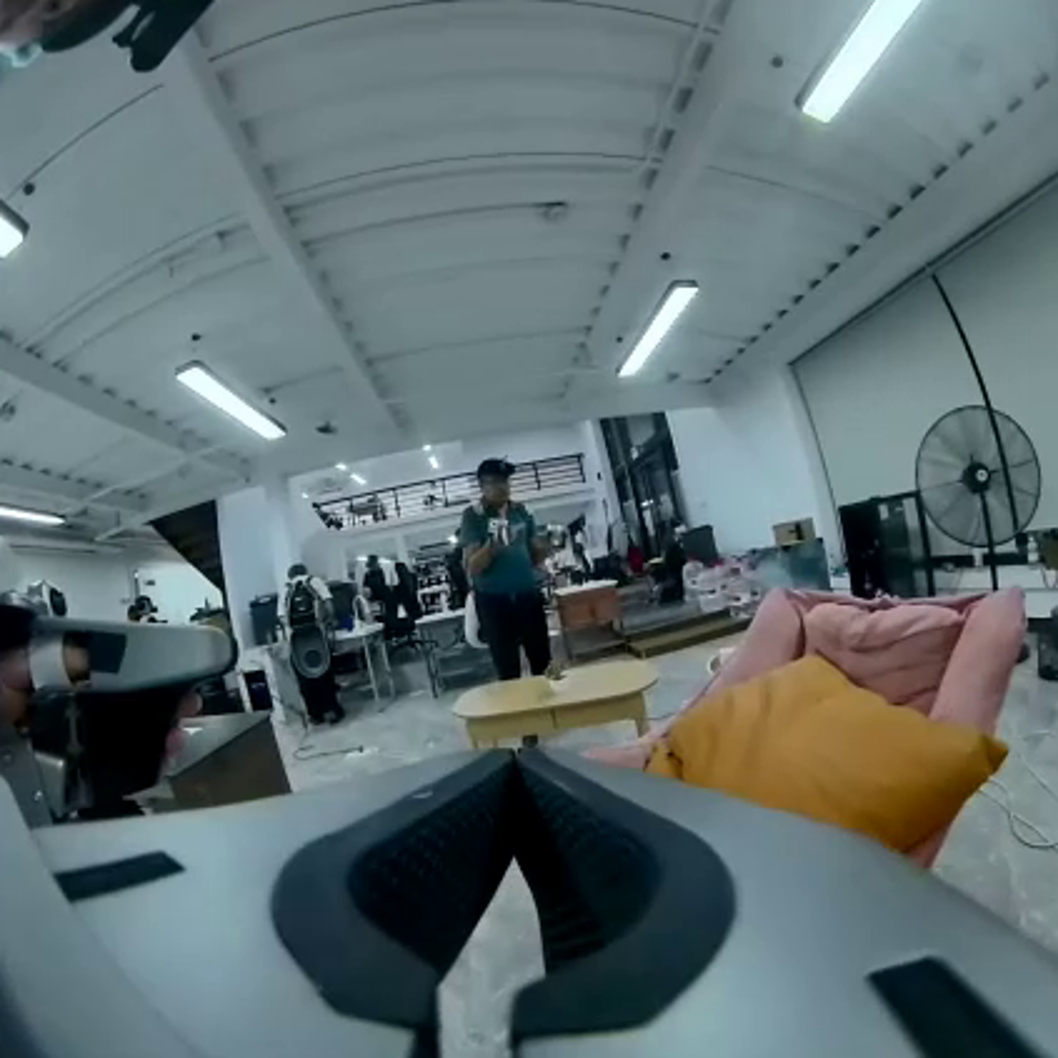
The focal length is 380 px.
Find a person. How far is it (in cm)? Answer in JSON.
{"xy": [506, 574], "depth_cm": 221.9}
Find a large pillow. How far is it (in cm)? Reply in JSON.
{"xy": [829, 749], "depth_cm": 39.5}
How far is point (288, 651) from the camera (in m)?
3.11
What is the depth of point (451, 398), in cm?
367.5
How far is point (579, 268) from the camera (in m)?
2.12
